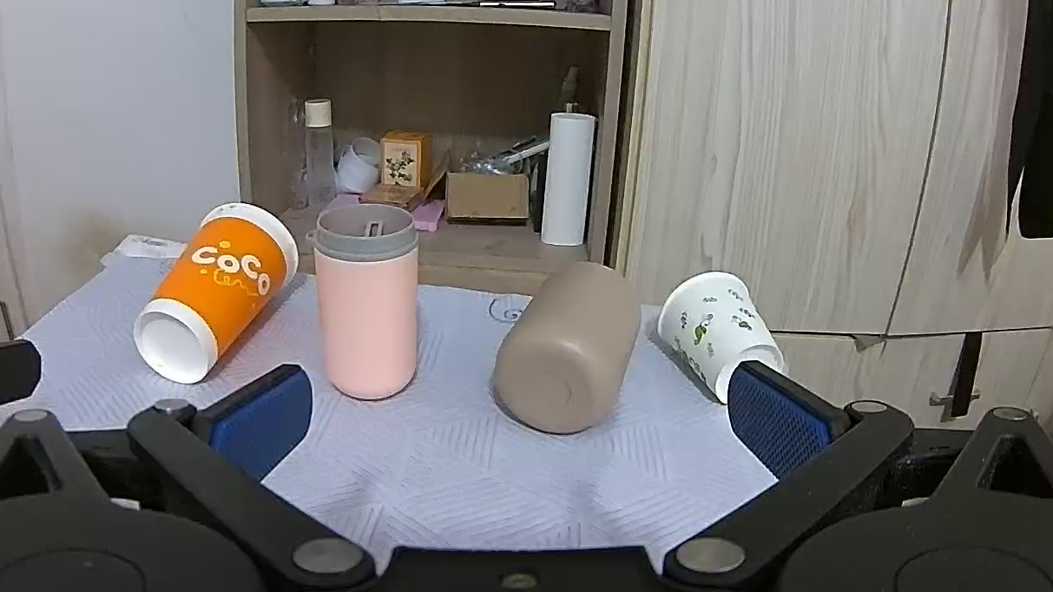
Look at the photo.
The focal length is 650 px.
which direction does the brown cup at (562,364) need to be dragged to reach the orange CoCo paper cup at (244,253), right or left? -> left
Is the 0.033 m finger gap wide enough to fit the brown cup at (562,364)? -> no
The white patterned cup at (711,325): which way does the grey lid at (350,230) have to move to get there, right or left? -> right
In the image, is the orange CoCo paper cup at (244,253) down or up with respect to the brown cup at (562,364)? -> up
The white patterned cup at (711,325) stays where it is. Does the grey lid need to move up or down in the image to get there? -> down
